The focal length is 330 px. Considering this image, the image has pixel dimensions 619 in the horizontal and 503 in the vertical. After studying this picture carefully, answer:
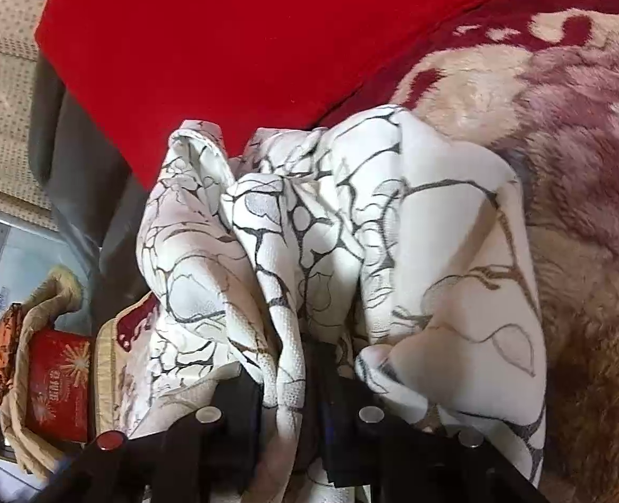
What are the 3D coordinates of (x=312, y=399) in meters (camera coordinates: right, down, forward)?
(0.001, 0.045, 0.092)

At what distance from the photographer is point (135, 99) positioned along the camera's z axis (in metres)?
0.343

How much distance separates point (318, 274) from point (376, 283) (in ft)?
0.069

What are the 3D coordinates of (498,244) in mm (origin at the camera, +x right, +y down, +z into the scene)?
(53, -2, 80)

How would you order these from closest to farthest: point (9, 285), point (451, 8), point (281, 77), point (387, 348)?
1. point (387, 348)
2. point (451, 8)
3. point (281, 77)
4. point (9, 285)

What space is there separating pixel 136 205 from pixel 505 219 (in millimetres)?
510

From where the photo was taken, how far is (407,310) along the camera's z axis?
0.312 feet

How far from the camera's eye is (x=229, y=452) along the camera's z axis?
0.067m

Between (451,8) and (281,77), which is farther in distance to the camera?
(281,77)

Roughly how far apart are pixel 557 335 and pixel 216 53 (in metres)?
0.354

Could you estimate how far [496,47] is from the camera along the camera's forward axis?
0.402 ft

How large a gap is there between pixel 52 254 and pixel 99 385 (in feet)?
2.131

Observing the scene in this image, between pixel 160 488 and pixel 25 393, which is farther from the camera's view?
pixel 25 393

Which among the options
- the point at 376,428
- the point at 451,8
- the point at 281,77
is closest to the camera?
the point at 376,428

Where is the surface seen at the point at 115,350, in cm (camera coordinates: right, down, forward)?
(-48.0, 24.4, 68.0)

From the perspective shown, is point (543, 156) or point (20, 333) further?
point (20, 333)

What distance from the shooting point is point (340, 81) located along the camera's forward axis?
10.22 inches

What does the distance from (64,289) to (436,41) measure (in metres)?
1.011

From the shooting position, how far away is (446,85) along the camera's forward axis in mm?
136

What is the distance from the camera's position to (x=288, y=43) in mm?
255

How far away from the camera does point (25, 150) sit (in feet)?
2.284

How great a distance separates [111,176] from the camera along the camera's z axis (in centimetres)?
50.2

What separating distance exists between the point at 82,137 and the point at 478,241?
24.88 inches
